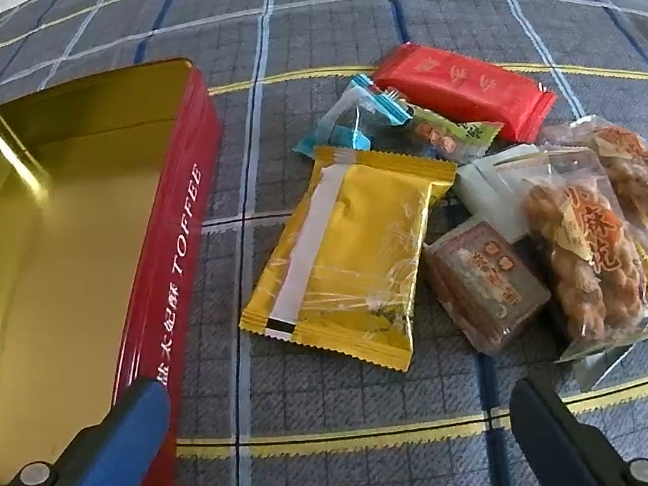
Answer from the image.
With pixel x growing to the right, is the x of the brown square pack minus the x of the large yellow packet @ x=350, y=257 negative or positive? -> Positive
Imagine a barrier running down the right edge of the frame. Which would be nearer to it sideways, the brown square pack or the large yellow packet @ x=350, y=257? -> The brown square pack
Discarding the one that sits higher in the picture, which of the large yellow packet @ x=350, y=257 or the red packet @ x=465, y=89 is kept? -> The large yellow packet
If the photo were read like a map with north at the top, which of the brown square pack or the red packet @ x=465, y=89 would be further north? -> The red packet
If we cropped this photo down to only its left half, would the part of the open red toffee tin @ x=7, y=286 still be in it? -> Yes
